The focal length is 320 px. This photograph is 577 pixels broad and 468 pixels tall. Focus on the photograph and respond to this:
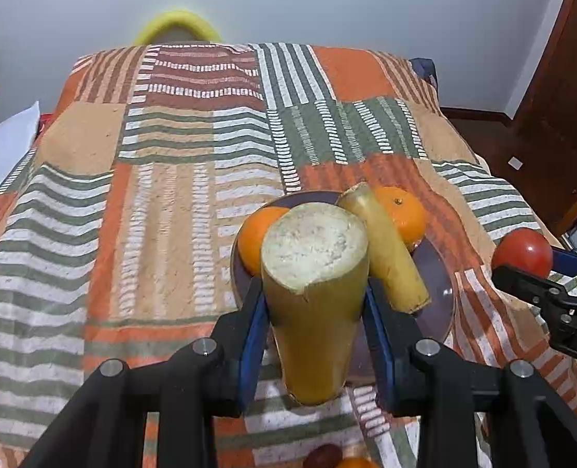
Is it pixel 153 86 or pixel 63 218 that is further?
pixel 153 86

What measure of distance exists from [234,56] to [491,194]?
18.53 inches

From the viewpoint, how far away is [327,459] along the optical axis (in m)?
0.165

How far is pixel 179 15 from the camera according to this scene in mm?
929

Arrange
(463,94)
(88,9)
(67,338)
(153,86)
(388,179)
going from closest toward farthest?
(67,338) < (388,179) < (153,86) < (88,9) < (463,94)

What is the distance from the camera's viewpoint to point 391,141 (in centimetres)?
39.3

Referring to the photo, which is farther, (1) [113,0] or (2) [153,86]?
(1) [113,0]

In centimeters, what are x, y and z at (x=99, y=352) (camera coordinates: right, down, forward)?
(-14.2, 9.1, 19.7)

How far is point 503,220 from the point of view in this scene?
0.336 m

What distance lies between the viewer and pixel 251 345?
85mm

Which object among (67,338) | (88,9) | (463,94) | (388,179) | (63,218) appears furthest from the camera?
(463,94)

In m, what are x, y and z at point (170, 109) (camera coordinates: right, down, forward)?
(-0.159, -0.161, 0.379)

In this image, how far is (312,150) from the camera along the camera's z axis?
1.254ft

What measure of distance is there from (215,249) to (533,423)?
25.8 cm

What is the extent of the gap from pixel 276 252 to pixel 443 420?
0.067 meters

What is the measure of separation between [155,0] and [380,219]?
120.5cm

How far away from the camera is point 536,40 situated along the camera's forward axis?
1.283m

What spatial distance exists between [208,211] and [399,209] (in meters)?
0.177

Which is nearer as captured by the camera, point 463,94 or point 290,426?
point 290,426

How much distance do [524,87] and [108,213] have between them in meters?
2.347

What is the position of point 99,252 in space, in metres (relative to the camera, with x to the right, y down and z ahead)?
(-0.165, 0.020, 0.244)

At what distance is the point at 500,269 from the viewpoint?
0.171 metres

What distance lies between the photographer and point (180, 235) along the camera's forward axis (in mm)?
280
